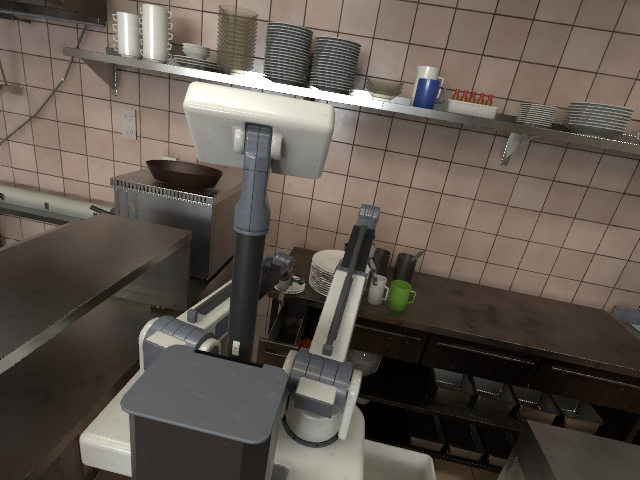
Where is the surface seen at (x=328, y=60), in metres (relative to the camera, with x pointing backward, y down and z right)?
(-1.473, -0.746, 0.035)

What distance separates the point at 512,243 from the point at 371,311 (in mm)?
925

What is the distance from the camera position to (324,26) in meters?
1.669

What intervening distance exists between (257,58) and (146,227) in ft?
3.482

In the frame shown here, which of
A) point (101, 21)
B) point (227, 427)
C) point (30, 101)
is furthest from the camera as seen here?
point (30, 101)

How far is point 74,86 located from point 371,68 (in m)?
1.604

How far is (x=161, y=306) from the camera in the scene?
133.8 centimetres

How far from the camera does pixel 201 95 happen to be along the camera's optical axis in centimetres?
50.4

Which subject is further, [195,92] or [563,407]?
[563,407]

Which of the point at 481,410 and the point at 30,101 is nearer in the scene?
the point at 481,410

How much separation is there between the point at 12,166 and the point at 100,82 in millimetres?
835

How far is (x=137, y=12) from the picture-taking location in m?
1.765

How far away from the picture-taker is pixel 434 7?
1.583 m

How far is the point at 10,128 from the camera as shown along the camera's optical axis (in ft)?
6.800

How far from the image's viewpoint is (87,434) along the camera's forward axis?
734 mm

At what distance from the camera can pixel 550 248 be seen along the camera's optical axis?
73.68 inches

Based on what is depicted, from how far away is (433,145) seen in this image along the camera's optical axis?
5.839 feet

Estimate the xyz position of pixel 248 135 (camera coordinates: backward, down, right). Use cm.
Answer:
(-52.8, -15.6, -10.7)

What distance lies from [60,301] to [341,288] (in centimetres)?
63.9

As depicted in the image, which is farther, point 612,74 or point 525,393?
point 525,393

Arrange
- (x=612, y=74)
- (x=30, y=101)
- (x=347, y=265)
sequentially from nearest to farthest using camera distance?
(x=347, y=265), (x=612, y=74), (x=30, y=101)

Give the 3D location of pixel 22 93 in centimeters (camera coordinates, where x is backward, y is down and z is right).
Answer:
(-199.0, -82.2, -167.0)

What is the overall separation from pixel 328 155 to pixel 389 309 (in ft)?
2.794
